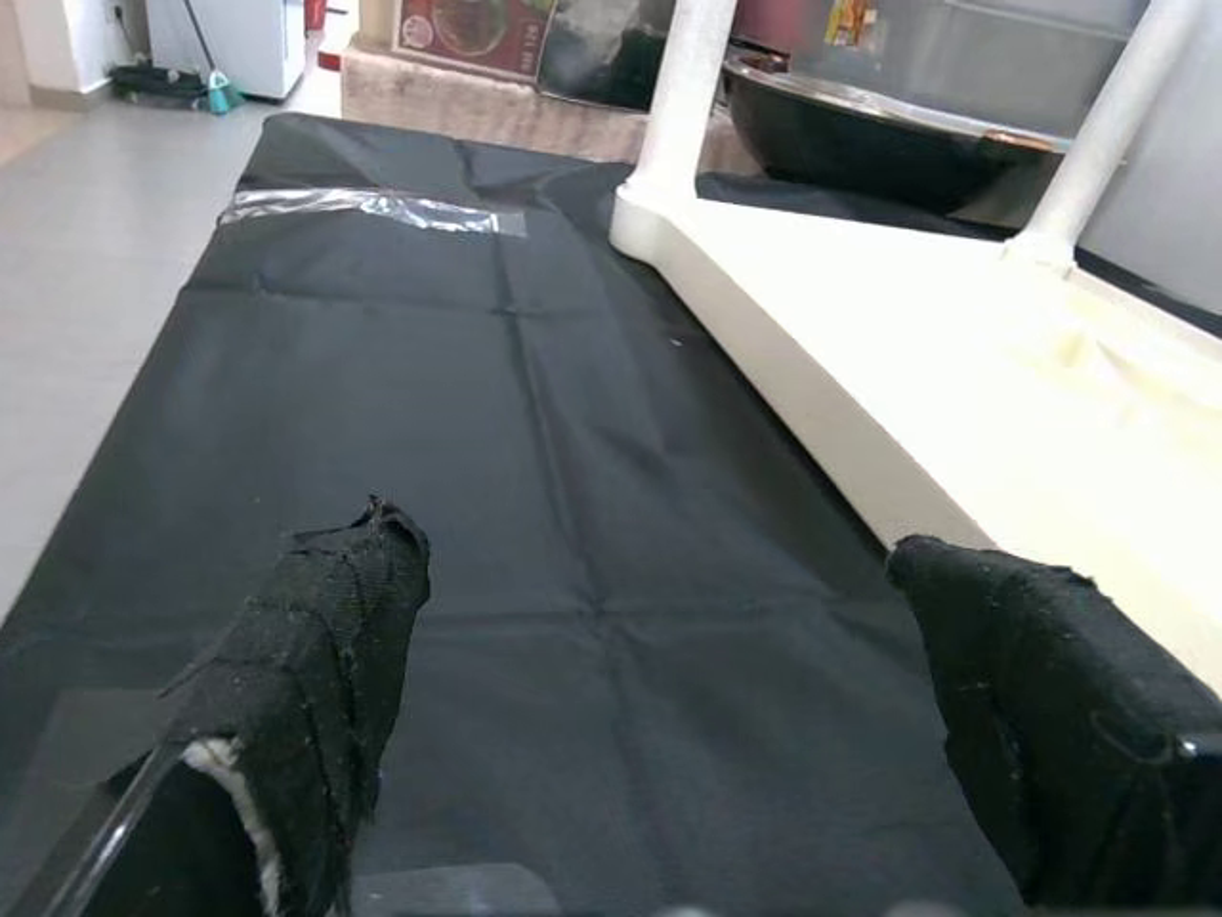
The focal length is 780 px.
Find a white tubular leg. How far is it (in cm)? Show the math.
Location: (1051, 237)
Edges: (1087, 116), (1131, 142)
Span in the image = sqrt((1131 - 1087)^2 + (142 - 116)^2) = 51 px
Real span ≈ 3.7 cm
Depth = focal length * real span / span in the image = 780 * 3.7 / 51 = 56.6 cm
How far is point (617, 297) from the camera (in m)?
0.437
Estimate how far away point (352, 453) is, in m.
0.271
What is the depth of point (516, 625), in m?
0.219
